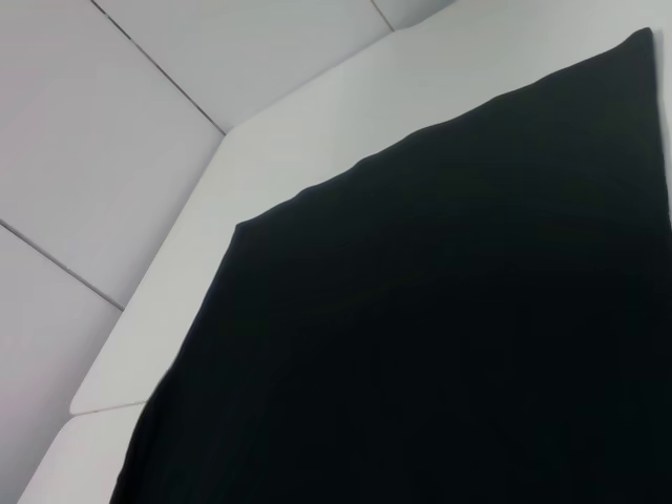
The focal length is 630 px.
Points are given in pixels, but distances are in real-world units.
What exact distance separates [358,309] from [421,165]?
0.175 metres

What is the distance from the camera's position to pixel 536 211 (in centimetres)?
48.1

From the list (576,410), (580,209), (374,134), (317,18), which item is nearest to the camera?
(576,410)

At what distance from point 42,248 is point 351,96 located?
1.574ft

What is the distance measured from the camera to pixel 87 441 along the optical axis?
2.405 ft

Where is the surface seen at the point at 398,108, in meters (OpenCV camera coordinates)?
(0.068, -0.176, 0.772)

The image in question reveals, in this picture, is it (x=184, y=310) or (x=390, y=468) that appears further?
(x=184, y=310)

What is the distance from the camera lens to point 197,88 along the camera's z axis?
3.661 ft

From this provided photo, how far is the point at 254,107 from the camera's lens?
3.700 ft

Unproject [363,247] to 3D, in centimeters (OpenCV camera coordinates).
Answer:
(2.1, -0.6, 61.0)

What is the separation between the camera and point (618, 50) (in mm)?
548

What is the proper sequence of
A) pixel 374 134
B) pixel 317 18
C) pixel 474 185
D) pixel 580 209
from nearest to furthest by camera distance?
pixel 580 209 → pixel 474 185 → pixel 374 134 → pixel 317 18

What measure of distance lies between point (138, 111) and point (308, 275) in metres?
0.569

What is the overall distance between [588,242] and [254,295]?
0.374m

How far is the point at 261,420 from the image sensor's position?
1.762 ft

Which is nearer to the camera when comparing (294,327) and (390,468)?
(390,468)

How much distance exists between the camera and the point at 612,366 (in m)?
0.357

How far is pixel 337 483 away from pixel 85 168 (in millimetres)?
711

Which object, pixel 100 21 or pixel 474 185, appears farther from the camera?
pixel 100 21

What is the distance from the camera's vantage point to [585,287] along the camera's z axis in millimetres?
406

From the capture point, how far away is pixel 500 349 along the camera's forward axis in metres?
0.418

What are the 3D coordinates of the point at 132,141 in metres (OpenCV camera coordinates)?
(-0.339, -0.182, 1.036)

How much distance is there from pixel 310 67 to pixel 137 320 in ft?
1.590
